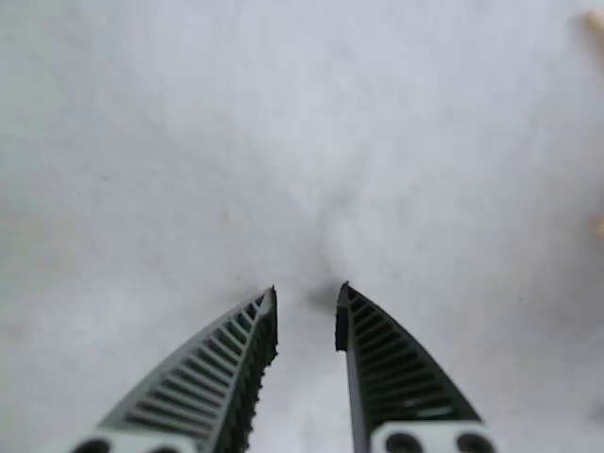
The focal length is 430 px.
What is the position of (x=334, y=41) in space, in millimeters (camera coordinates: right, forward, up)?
(9, 111, 49)

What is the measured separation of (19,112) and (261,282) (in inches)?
3.21

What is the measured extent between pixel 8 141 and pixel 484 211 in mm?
135

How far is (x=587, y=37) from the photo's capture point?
0.360 feet

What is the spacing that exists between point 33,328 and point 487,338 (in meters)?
0.140

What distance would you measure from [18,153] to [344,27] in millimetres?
96

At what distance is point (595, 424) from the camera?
137 mm

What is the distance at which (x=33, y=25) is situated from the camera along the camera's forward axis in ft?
0.364

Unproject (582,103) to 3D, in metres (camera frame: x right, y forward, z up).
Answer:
(0.075, 0.114, 0.034)

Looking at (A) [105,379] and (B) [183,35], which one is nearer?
(B) [183,35]

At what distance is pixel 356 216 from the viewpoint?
122 millimetres

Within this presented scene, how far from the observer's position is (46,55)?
11.3 centimetres

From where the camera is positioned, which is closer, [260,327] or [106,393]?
[260,327]

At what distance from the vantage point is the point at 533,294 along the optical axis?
0.418ft

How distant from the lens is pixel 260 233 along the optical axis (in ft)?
0.407

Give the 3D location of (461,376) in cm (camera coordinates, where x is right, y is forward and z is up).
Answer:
(5.0, 13.4, -4.6)

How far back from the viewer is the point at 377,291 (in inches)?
5.04

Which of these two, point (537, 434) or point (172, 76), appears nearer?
point (172, 76)

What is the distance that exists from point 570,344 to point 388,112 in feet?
0.297

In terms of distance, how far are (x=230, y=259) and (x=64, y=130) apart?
5.7 centimetres

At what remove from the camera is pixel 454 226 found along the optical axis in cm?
12.3
